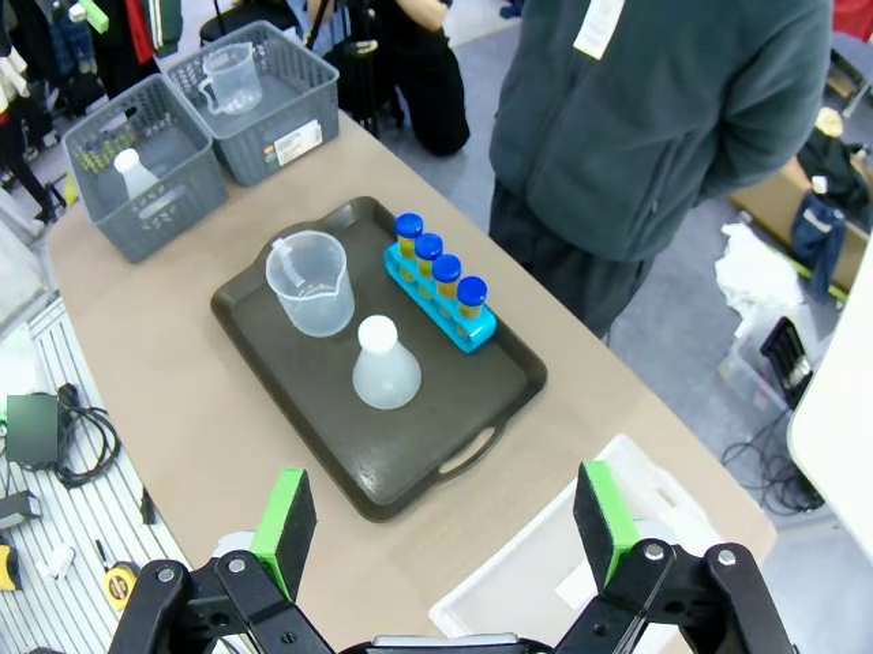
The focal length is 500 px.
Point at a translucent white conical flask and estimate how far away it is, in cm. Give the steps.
Location: (386, 378)
Edge pixels: (356, 362), (418, 362)
Span in the image = 418 - 356 = 62 px
Real span: about 7.3 cm
Distance from the camera = focal length * real span / span in the image = 500 * 7.3 / 62 = 58.9 cm
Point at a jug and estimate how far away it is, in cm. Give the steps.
Location: (307, 271)
Edge pixels: (299, 231), (319, 337)
Span in the image = sqrt((319 - 299)^2 + (337 - 231)^2) = 108 px
Real span: about 13.6 cm
Distance from the camera = focal length * real span / span in the image = 500 * 13.6 / 108 = 63.0 cm
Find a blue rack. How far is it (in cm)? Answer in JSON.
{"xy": [468, 334], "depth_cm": 59.5}
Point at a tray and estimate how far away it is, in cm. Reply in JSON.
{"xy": [383, 457], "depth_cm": 57.9}
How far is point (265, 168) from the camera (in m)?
0.749
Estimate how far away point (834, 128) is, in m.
1.531
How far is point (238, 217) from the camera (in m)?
0.735
